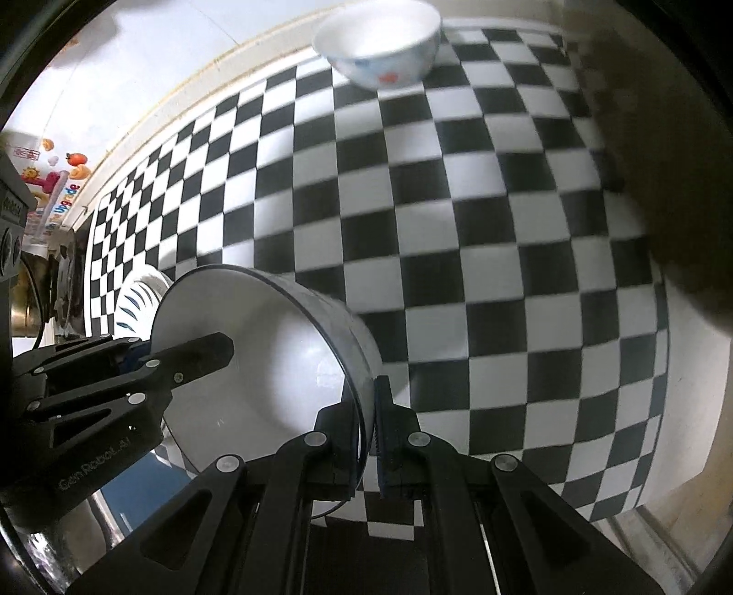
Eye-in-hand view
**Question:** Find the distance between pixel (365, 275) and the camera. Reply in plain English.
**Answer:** The scene depth at pixel (365, 275) is 21.8 cm.

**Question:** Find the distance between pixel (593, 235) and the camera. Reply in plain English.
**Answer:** The scene depth at pixel (593, 235) is 16.4 cm.

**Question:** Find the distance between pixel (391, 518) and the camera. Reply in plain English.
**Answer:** The scene depth at pixel (391, 518) is 21.2 cm.

